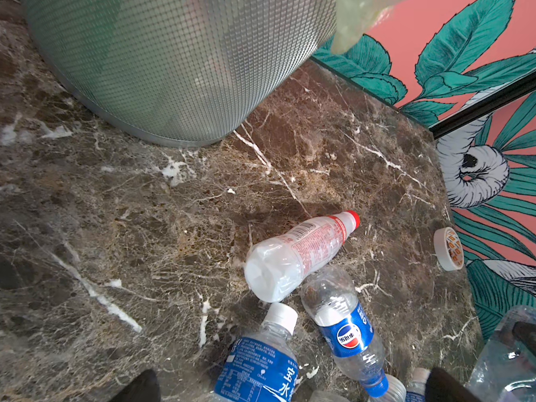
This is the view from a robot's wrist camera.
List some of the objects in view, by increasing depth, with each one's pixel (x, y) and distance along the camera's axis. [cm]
1. white bottle red cap: [283, 315]; 26.2 cm
2. white bottle red cap: [351, 220]; 38.2 cm
3. white bottle red cap: [449, 250]; 59.3 cm

